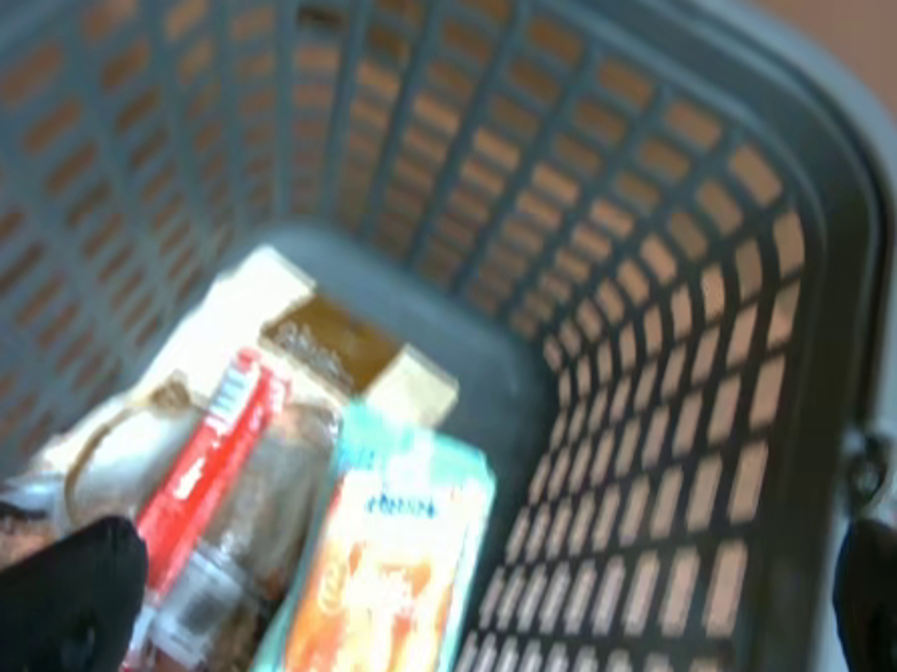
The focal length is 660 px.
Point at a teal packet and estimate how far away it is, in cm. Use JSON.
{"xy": [365, 626], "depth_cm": 23.1}
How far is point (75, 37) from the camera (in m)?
0.206
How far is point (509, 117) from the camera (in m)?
0.315
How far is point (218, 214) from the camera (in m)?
0.358
